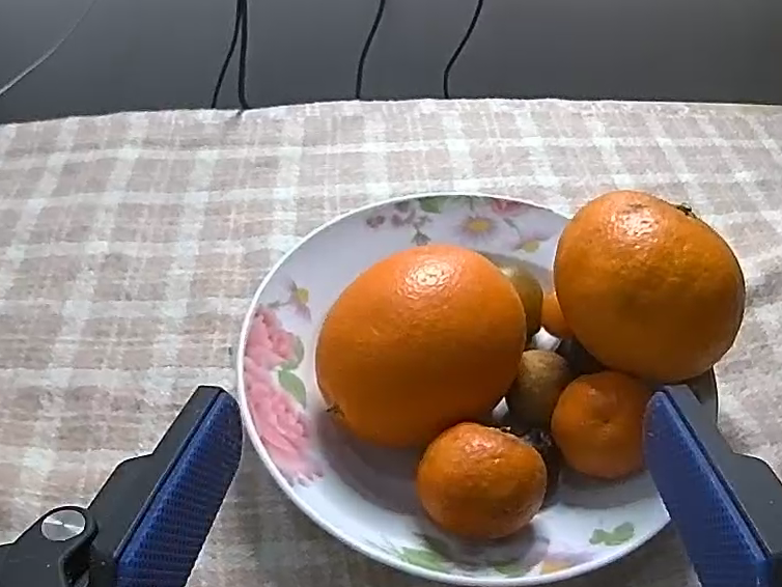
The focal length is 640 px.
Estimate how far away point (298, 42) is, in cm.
51.1
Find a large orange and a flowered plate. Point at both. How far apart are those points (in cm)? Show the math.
Large orange: at (423, 338), depth ≈ 19.3 cm
Flowered plate: at (354, 487), depth ≈ 19.4 cm
Offset across the image ≈ 5.6 cm
Depth offset = 19.4 - 19.3 = 0.1 cm
Distance = sqrt(offset across the image^2 + depth offset^2) = sqrt(5.6^2 + 0.1^2) = 5.6 cm
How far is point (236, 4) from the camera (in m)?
0.478
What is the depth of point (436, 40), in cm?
53.4
